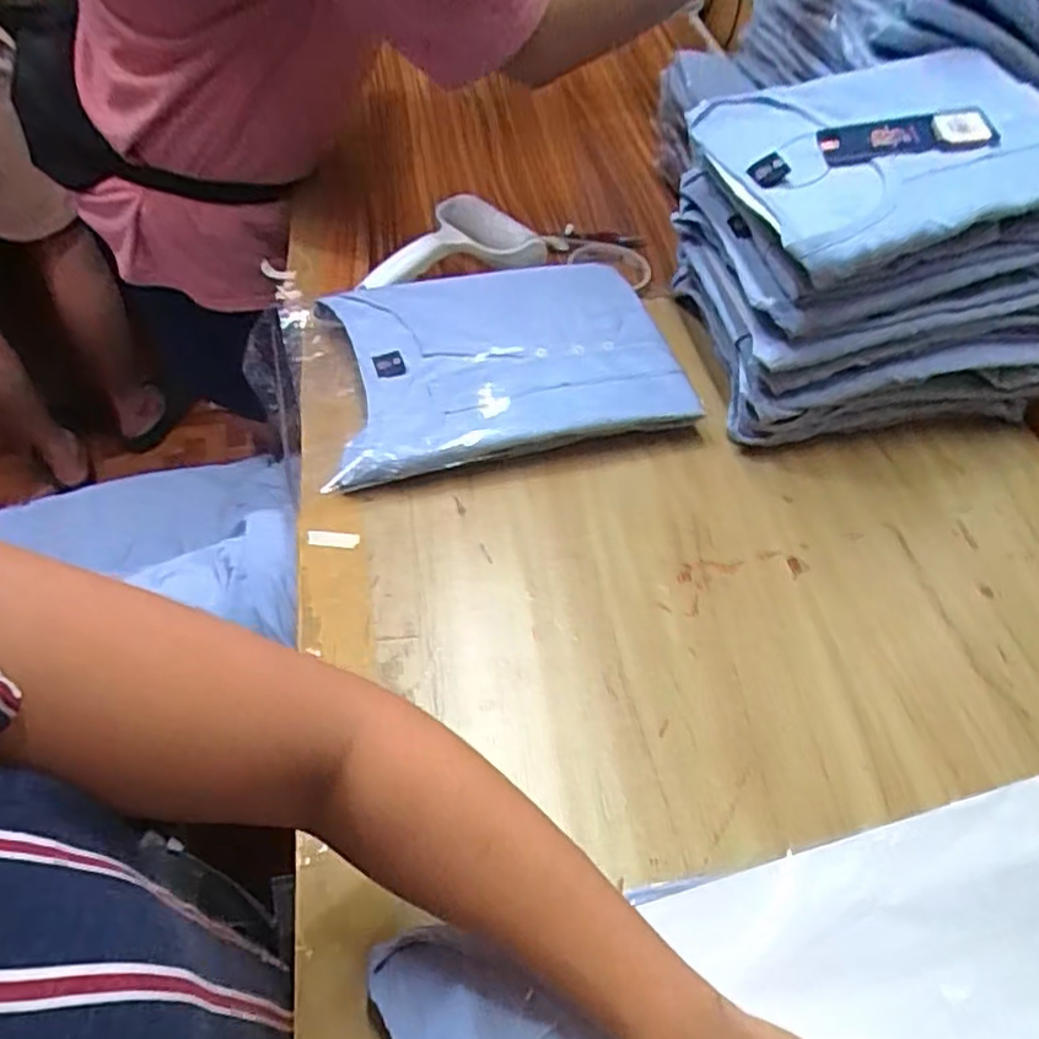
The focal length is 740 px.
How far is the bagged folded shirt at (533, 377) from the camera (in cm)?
60.6
